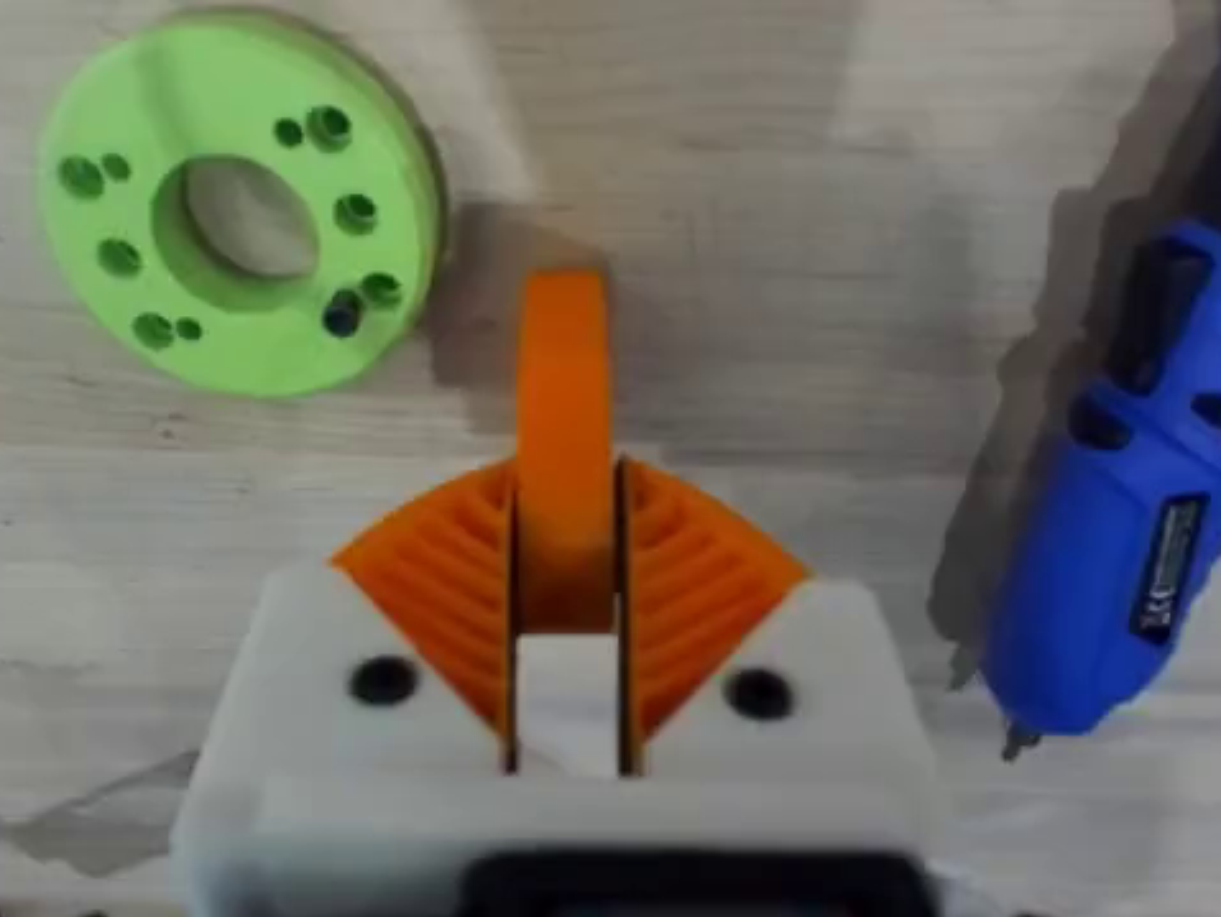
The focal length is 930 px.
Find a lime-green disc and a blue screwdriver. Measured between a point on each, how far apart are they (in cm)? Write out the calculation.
Lime-green disc: at (226, 88), depth ≈ 19.5 cm
Blue screwdriver: at (1186, 422), depth ≈ 21.4 cm
Offset in the image plane ≈ 22.5 cm
Depth offset = 21.4 - 19.5 = 1.9 cm
Distance = √(offset in the image plane² + depth offset²) = √(22.5² + 1.9²) = 22.6 cm
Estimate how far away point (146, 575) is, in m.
0.30
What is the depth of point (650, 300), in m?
0.24
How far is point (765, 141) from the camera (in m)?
0.22
